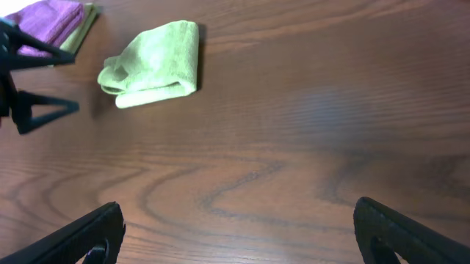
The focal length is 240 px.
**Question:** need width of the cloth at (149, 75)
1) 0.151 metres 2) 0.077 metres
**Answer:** 1

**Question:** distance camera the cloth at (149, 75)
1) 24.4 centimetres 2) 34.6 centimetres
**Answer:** 2

